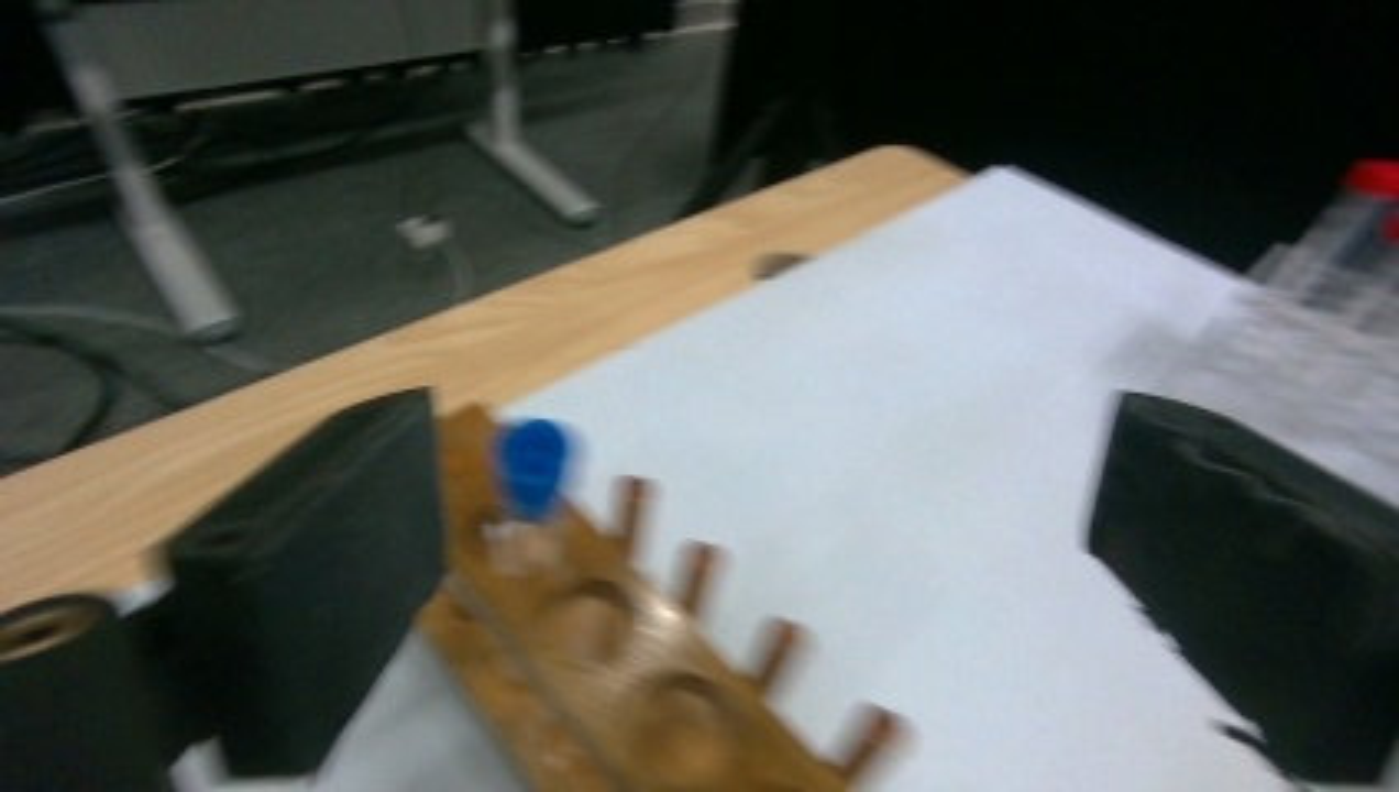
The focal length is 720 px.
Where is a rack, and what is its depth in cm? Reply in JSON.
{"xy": [658, 691], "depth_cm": 15.0}
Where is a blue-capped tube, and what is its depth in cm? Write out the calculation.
Pixel: (532, 470)
Opposite edges: (498, 494), (561, 499)
Size in the image = √((561 − 498)² + (499 − 494)²) = 63 px
True size ≈ 1.3 cm
Distance from the camera = focal length × true size / size in the image = 720 × 1.3 / 63 = 14.9 cm
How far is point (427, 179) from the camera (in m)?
1.637
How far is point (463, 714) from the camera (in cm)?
22.3
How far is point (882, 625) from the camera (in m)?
0.267
